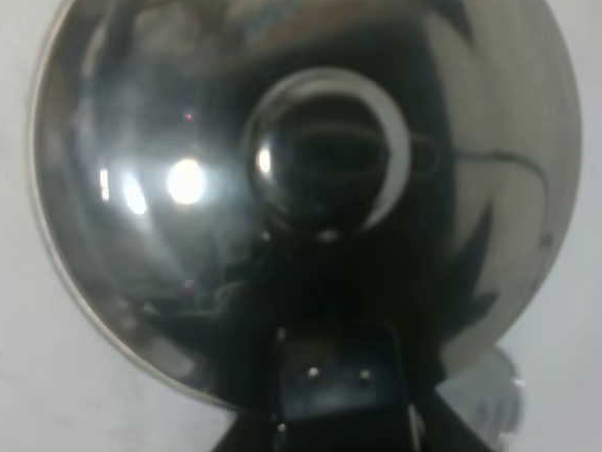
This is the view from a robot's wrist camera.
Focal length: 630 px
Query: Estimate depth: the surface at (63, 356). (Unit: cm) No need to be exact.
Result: 27
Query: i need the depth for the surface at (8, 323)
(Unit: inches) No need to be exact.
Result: 10
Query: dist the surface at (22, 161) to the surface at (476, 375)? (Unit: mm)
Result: 265
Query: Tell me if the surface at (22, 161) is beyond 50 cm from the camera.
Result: no
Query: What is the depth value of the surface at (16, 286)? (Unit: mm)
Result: 250
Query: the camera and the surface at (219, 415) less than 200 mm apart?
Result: no
